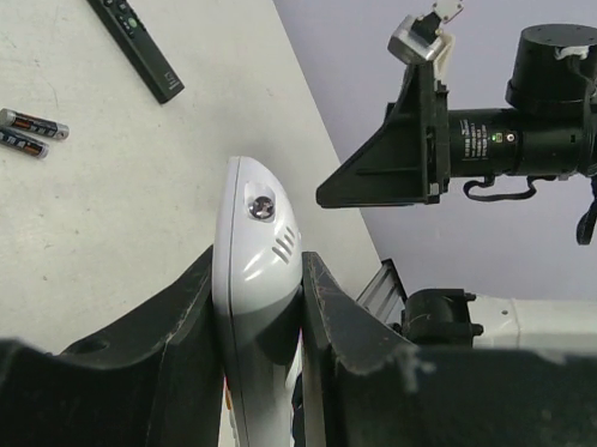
between the spot at pixel column 447, row 255 and the spot at pixel column 97, row 216 which is further from camera
The spot at pixel column 447, row 255

Estimate how far from the lens the spot at pixel column 144, row 313 is. A rough figure will do. Spell it out.
Nine centimetres

Depth-wise, the spot at pixel column 258, row 6 or the spot at pixel column 556, row 415: which comes first?
The spot at pixel column 556, row 415

What's the as-the-crow-flies distance from the spot at pixel column 343, row 336 to the spot at pixel column 144, row 313? A rough figure will do. Spell it out.
Four centimetres

distance from camera to the spot at pixel column 343, row 336? A rough figure will do. Spell it out.
Eight centimetres

Does the gap between the lens and the spot at pixel column 325, row 230 exceed 100 centimetres? (yes/no)
No

